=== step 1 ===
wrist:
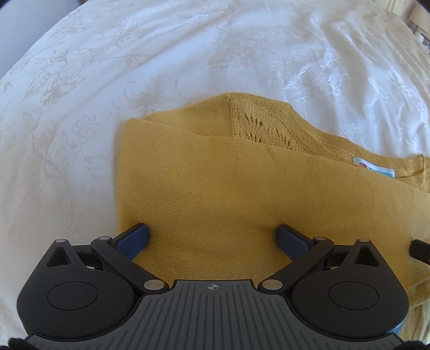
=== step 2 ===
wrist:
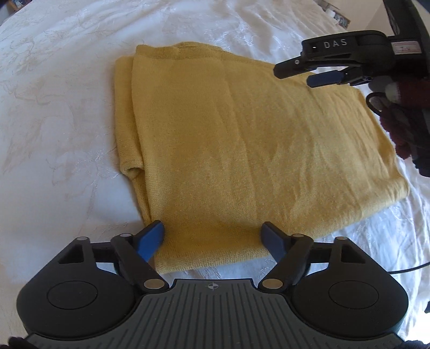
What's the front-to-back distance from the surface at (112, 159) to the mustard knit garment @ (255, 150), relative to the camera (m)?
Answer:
0.038
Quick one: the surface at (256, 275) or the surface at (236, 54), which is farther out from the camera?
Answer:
surface at (236, 54)
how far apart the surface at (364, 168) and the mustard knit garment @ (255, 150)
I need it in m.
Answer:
0.168
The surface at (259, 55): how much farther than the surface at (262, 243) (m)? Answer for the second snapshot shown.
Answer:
0.127
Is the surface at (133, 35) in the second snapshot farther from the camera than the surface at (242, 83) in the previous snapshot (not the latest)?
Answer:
Yes.
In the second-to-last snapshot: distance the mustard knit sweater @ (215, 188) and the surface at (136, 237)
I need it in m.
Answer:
0.060
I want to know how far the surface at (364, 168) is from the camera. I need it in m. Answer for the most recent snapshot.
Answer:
0.211
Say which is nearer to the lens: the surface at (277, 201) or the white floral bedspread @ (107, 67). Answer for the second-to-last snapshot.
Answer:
surface at (277, 201)
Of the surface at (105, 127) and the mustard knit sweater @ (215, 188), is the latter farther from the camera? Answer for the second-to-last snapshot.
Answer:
No.
